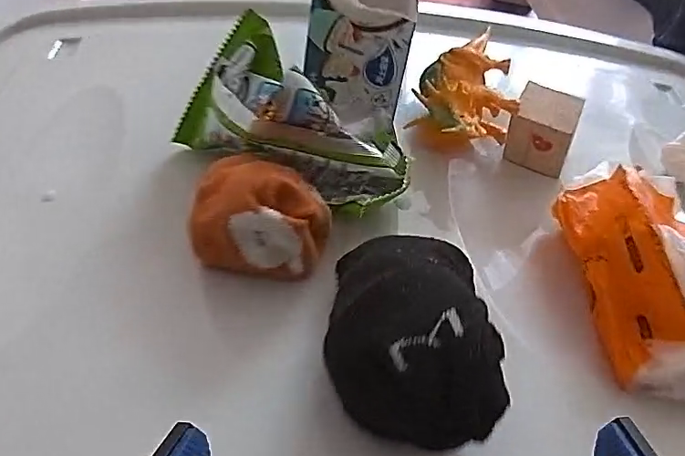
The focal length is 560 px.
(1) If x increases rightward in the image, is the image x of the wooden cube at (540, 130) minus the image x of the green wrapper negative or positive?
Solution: positive
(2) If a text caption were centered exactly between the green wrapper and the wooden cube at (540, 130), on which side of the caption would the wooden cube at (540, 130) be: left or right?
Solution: right
